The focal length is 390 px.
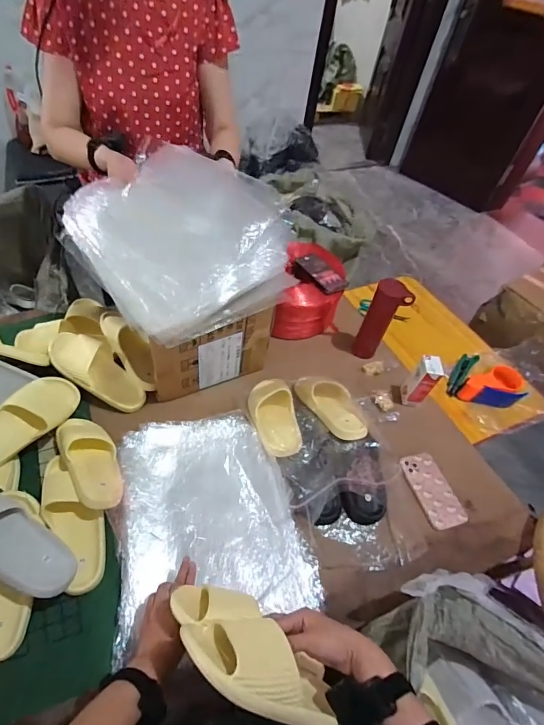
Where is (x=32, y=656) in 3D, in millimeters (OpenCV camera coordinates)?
(-380, 467, 540)

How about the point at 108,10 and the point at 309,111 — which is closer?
the point at 108,10

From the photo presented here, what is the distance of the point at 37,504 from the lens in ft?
2.111

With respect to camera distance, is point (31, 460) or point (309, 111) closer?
point (31, 460)

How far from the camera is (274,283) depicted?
2.670 feet

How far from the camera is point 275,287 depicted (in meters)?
0.815

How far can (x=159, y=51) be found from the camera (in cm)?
86.8

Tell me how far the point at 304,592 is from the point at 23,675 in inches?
18.30

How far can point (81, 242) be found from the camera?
0.771 m

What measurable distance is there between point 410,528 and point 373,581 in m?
0.129

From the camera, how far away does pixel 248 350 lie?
892mm

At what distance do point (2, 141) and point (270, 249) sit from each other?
2054 mm

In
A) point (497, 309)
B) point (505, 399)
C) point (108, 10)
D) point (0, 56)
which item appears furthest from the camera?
point (0, 56)

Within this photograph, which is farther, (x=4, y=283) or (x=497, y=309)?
(x=497, y=309)

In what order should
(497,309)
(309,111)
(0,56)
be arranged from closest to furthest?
1. (497,309)
2. (0,56)
3. (309,111)

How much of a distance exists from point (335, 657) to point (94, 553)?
0.431 m

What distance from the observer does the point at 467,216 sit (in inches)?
100.00

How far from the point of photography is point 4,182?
205.4 centimetres

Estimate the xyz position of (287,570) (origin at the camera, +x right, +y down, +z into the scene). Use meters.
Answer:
(0.024, 0.372, 0.663)

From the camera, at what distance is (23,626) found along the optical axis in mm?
550

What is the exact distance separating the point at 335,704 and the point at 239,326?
0.633 m

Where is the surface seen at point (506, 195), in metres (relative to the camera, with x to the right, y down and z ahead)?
(1.320, -0.934, 2.467)

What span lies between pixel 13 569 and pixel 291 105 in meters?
2.668
